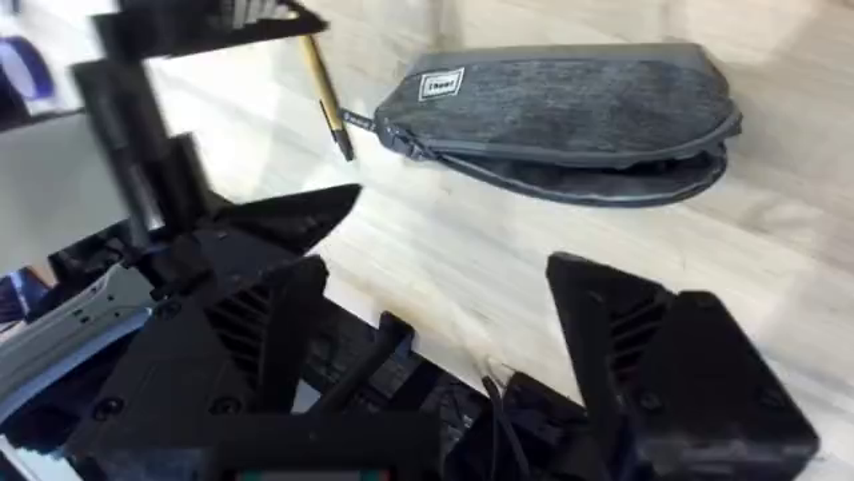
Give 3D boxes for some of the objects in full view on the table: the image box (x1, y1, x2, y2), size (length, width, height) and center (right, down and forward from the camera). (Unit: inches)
- gray pencil case: [374, 44, 742, 207]; [8.5, 2.8, 3.8]; [2.9, -3.3, 12.2] in

